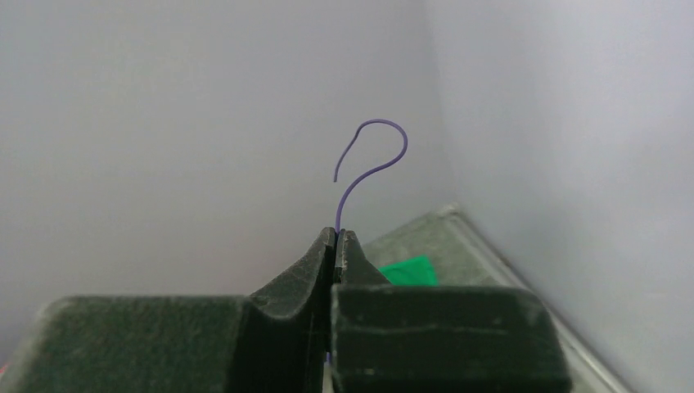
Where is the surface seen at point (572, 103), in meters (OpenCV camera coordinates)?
(0.253, -0.105, 0.406)

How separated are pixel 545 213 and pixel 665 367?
0.242 metres

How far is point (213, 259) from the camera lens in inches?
29.12

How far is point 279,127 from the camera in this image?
2.093ft

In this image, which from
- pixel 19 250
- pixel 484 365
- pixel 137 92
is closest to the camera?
pixel 484 365

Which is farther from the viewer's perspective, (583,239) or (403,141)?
(403,141)

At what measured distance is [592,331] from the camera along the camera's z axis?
0.577m

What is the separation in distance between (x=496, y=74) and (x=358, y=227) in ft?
1.477

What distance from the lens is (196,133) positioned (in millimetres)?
593

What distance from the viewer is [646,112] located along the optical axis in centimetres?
33.0

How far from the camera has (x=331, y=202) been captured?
76.8 centimetres

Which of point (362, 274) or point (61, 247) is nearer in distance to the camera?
point (362, 274)

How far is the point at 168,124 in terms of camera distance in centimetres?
57.1

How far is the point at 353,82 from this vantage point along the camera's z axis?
2.094 ft

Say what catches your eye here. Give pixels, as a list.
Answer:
- purple cable [338,219]

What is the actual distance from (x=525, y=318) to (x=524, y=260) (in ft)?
2.409

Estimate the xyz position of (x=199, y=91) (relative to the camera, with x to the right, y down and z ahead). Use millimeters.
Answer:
(-245, -164, 561)

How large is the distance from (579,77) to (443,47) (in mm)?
275
